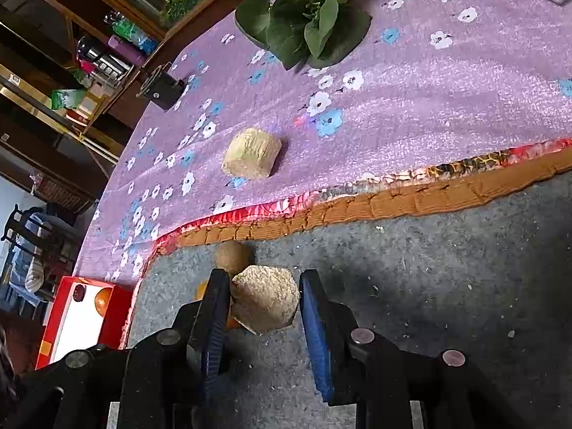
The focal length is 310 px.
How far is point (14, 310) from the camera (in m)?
3.039
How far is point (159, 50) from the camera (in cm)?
134.5
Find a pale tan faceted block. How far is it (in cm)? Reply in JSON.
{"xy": [266, 297], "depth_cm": 10.9}
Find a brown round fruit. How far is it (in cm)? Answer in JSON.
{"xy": [232, 255], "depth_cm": 18.9}
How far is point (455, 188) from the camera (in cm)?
12.3
